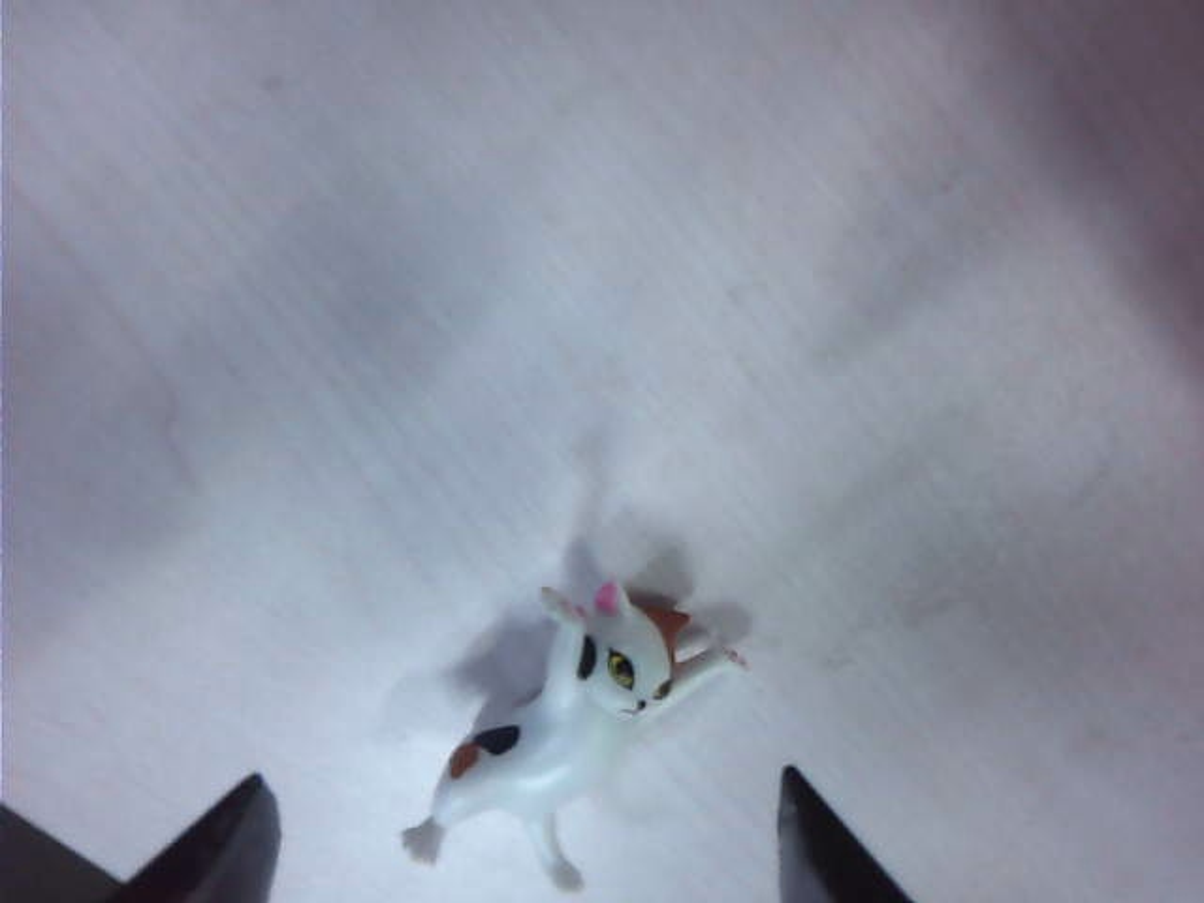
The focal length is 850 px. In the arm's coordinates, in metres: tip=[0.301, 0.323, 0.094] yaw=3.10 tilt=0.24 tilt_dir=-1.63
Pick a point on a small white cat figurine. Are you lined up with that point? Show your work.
Small white cat figurine: pixel (616, 676)
Going straight down, the gripper lands at: (566, 561)
Error right in the image ≈ 0.008 m
Error up in the image ≈ -0.012 m
Image right, in the arm's axes = (cos(yaw), sin(yaw)) = (cos(3.10), sin(3.10)) = (-0.999, 0.042)
Image up, in the arm's axes = (-sin(yaw), cos(yaw)) = (-0.042, -0.999)
Move = error right · image right + error up · image up = 0.008 · (-0.999, 0.042) + (-0.012) · (-0.042, -0.999) = (-0.007, 0.012) m
Target = tip + move = (0.301, 0.323) + (-0.007, 0.012) = (0.294, 0.335) m
Distance to move = √((-0.007)² + 0.012²) = 0.014 m
Lined up (within 0.02 m)? 0.014 < 0.02, so yes
